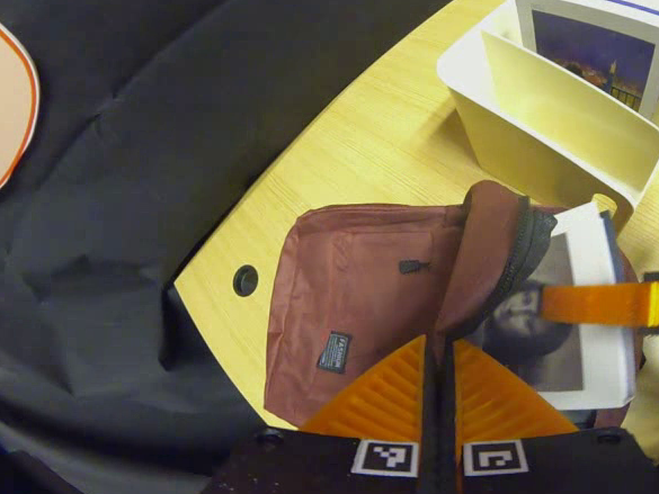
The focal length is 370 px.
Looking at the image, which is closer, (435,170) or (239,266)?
(435,170)

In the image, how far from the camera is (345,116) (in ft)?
1.971

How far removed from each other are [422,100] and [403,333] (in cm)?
41.9

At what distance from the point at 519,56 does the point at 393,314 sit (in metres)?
0.343

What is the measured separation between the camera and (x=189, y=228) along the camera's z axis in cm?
58.5

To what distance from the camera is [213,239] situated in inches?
25.43

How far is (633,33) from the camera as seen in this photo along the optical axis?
0.164m

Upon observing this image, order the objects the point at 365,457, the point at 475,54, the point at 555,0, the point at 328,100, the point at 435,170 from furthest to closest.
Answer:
the point at 328,100
the point at 435,170
the point at 475,54
the point at 555,0
the point at 365,457

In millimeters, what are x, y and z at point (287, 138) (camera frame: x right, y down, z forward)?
(-79, -207, 597)

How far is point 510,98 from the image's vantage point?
1.211 ft

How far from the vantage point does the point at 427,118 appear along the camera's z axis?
1.689 ft

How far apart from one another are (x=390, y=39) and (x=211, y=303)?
0.629 meters

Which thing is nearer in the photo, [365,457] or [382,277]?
[365,457]

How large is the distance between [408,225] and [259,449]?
1.057 feet

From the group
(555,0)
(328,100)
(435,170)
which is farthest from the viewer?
(328,100)

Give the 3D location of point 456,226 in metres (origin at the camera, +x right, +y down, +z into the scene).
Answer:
(0.129, -0.022, 0.351)

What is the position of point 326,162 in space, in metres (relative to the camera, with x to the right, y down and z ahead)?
(-0.009, -0.157, 0.584)

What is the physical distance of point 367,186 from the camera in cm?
52.8

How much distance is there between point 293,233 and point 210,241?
29.8cm

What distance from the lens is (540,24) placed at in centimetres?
24.7

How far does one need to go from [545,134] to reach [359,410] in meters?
0.443

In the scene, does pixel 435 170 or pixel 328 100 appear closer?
pixel 435 170

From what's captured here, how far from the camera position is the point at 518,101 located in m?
0.363
